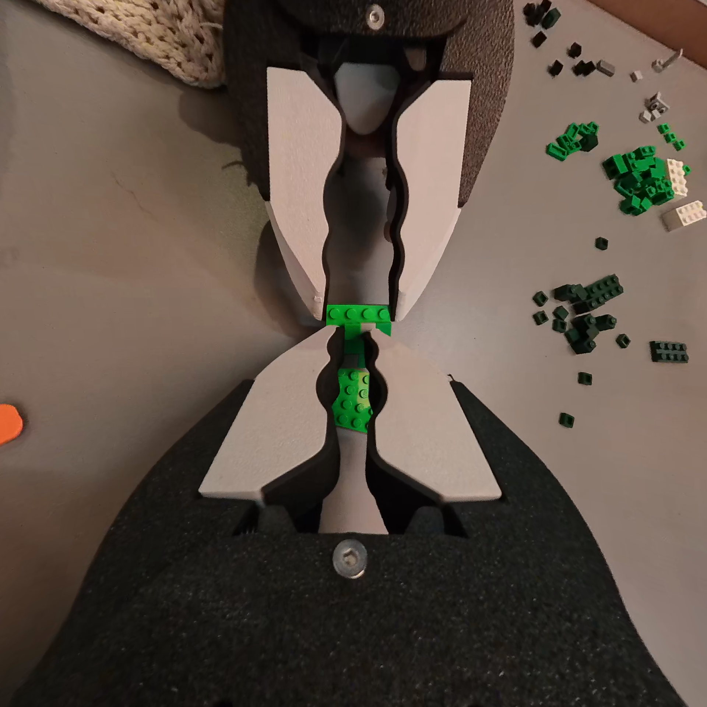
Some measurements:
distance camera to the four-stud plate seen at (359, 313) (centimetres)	14.5
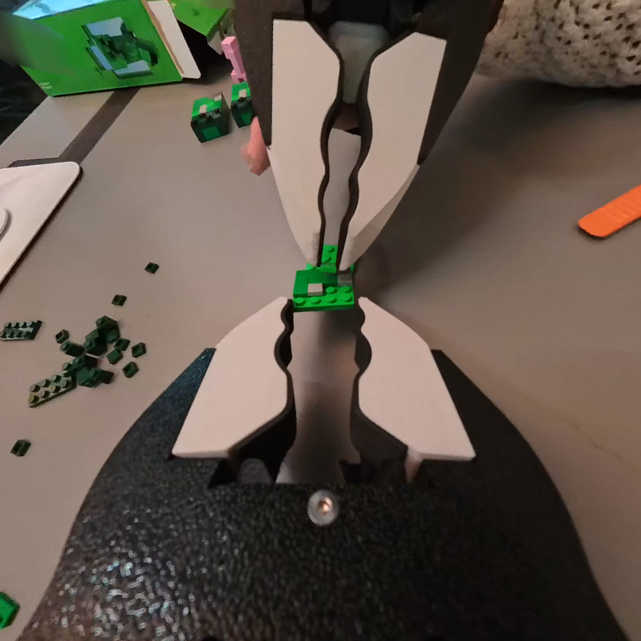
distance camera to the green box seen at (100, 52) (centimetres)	33.8
